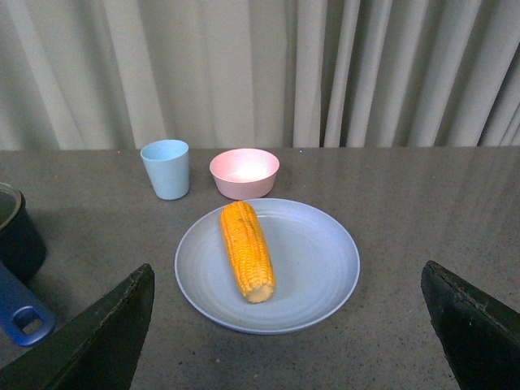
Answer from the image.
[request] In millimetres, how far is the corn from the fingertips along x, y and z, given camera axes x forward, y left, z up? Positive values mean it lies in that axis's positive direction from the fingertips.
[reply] [272, 24, -33]
